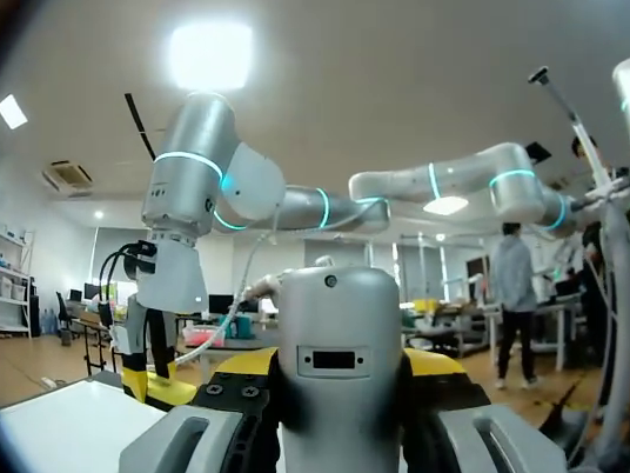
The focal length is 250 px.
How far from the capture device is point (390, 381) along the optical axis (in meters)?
0.07

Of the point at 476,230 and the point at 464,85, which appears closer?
the point at 464,85

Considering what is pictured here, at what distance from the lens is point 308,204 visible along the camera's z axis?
513mm

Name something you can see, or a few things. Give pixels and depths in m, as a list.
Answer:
- probe (340, 353): 0.075 m

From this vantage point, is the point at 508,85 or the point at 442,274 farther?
the point at 442,274

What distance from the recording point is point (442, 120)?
6.845 feet

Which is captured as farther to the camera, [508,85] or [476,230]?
[476,230]

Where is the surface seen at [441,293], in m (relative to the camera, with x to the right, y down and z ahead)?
(2.502, 1.144, 4.427)

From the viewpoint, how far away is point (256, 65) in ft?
5.18

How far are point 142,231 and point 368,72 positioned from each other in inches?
191.85

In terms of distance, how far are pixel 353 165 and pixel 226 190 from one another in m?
2.86

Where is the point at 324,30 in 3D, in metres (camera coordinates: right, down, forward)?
(0.014, -1.430, 1.287)

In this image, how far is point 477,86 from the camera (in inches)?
61.06

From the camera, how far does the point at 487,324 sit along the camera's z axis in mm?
3390

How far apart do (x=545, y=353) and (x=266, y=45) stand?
14.046 feet

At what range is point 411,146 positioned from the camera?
255.6cm

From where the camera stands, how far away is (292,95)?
6.335 ft

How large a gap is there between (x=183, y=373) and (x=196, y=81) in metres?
3.23
